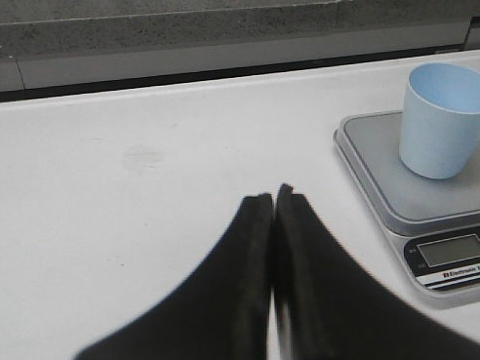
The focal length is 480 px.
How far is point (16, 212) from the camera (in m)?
0.417
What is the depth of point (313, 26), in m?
0.579
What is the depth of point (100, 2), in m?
0.535
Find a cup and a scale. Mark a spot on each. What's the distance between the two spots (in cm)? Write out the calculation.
Cup: at (451, 99), depth ≈ 42.8 cm
Scale: at (465, 232), depth ≈ 39.9 cm
Difference in the image plane ≈ 11.1 cm
Depth difference = 42.8 - 39.9 = 2.9 cm
Straight-line distance = √(difference in the image plane² + depth difference²) = √(11.1² + 2.9²) = 11.5 cm
